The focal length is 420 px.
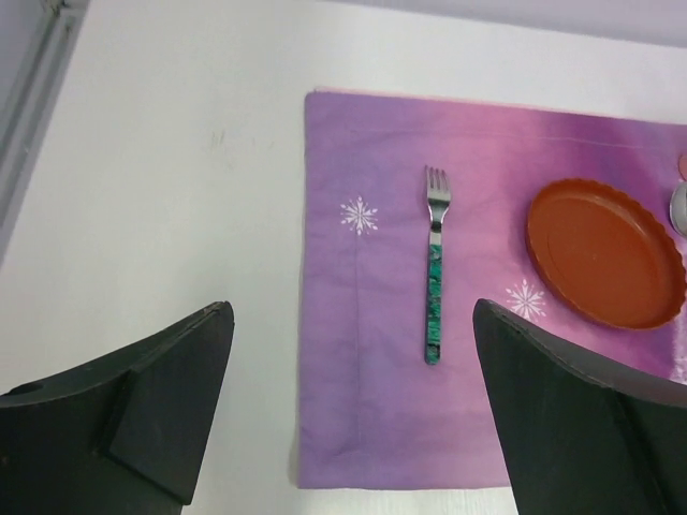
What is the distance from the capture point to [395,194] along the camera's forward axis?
433mm

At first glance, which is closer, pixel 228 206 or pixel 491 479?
pixel 491 479

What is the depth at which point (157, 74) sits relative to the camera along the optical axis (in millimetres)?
455

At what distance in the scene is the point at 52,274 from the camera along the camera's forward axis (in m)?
0.348

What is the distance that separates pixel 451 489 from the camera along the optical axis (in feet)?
1.065

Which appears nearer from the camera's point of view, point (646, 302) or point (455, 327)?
point (455, 327)

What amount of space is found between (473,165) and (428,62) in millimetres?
162

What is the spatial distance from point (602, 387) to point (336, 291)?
311mm

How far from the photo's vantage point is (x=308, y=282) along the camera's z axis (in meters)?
0.378

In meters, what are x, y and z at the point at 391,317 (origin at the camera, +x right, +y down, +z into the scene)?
(0.038, 0.053, 0.376)

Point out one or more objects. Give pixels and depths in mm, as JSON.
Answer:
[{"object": "fork", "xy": [434, 277], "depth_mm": 394}]

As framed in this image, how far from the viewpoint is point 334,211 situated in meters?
0.413

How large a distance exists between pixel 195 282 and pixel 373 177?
204 mm

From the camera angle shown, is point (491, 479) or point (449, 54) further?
point (449, 54)

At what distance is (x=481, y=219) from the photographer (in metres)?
0.434

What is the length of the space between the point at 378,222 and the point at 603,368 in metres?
0.336

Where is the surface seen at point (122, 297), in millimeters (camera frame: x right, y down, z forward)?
(-190, 33, 349)

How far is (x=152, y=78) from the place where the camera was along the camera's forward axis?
45.1cm
